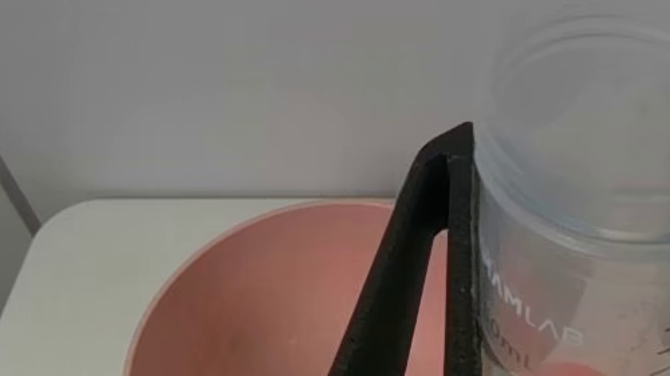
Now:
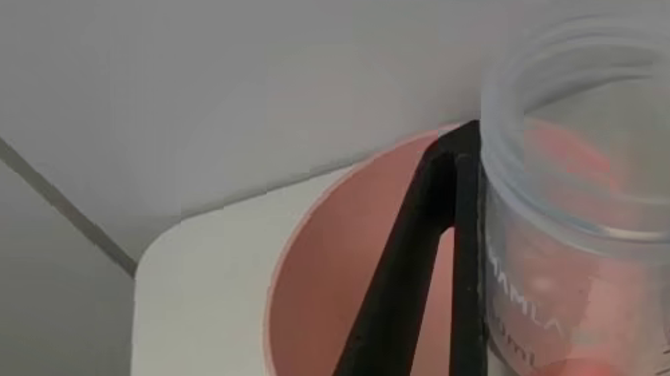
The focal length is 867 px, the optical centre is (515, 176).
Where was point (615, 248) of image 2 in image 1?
moved
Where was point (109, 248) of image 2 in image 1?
[18, 202]
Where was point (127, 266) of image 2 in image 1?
[31, 227]
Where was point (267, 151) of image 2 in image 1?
[200, 163]
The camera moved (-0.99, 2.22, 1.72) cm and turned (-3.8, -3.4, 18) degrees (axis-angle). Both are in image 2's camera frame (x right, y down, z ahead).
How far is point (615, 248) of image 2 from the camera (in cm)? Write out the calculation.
In image 1: it moved, so can't triangulate
Depth ≈ 9.2 cm
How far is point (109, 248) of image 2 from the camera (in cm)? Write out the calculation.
In image 1: (18, 202)
Lens distortion: small
Corrected for the turn = (18, 202) rotated by (3.8, 3.4, -18) degrees = (108, 285)
Parallax in y = 285 - 248 = 37 px
Pixels from centre = 285 - 176 = 109 px
Depth = (focal length * move down - pixels from centre * move ahead) / parallax = (867 * 2.22 - 109 * 1.72) / 37 = (1924.74 - 187.48) / 37 = 1737.26 / 37 = 47.0 cm
